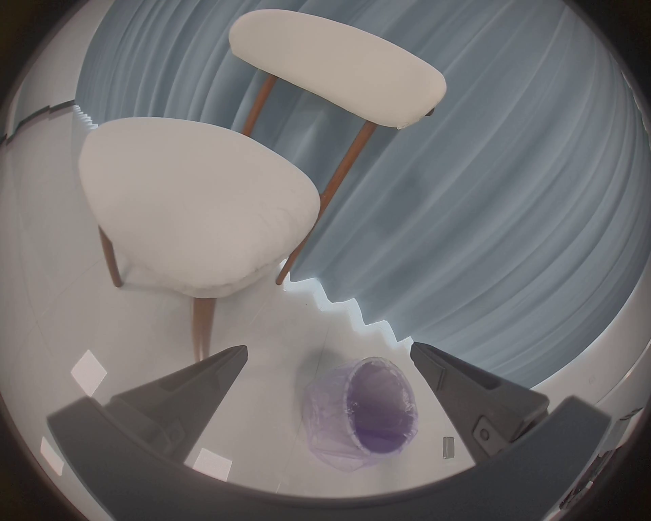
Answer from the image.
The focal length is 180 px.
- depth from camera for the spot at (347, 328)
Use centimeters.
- 76.7 centimeters or so.
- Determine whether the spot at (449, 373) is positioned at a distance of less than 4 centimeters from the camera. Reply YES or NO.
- NO
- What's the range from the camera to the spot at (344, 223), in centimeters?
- That's 57.8 centimeters.
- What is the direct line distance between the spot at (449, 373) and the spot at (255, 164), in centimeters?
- It comes to 33.9 centimeters.
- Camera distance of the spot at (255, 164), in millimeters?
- It's 262 millimeters away.
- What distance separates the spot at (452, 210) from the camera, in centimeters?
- Its depth is about 50.5 centimeters.
